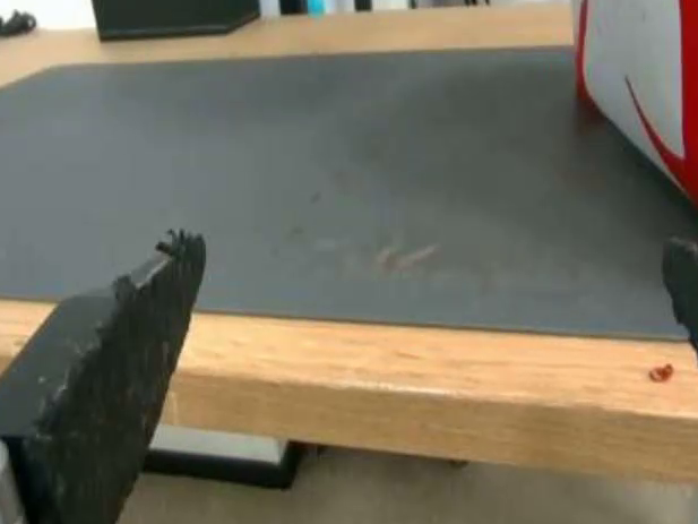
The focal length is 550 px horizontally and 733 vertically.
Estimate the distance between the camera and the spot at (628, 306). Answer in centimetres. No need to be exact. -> Roughly 21 centimeters from the viewpoint.
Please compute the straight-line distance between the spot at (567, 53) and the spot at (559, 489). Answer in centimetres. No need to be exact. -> 88 centimeters or so.
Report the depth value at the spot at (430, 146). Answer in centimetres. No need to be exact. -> I'd estimate 36 centimeters.
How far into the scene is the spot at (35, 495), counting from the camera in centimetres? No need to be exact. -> Roughly 8 centimeters.
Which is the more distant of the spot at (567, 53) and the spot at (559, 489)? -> The spot at (559, 489).
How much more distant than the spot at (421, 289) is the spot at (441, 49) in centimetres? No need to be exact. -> 35 centimeters, approximately.
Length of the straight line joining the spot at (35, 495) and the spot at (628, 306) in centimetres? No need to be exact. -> They're about 20 centimeters apart.
